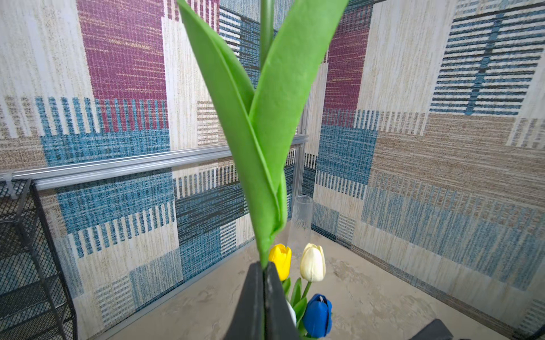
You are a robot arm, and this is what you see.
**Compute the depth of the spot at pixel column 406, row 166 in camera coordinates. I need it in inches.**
24.1 in

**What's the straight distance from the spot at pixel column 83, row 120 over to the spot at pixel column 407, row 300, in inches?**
35.9 in

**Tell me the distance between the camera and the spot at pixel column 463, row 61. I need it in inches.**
19.1 in

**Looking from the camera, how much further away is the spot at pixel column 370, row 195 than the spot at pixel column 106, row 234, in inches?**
10.7 in

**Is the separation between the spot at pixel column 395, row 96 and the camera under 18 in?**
No

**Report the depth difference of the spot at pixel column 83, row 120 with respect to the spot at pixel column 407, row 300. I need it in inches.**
-7.8 in

